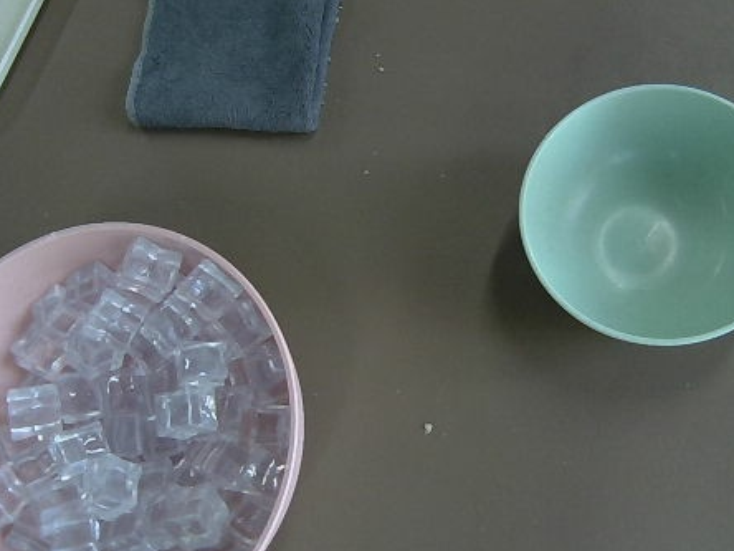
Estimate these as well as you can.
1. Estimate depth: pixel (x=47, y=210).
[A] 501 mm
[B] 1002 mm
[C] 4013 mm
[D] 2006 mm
[A] 501 mm
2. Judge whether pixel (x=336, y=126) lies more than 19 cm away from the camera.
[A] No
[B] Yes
[B] Yes
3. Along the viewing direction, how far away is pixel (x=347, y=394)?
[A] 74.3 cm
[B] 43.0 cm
[B] 43.0 cm
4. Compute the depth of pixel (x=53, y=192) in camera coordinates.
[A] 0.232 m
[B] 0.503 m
[B] 0.503 m
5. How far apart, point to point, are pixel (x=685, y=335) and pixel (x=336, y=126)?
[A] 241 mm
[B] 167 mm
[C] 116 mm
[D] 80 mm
[A] 241 mm
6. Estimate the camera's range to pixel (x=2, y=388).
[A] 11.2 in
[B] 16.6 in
[B] 16.6 in
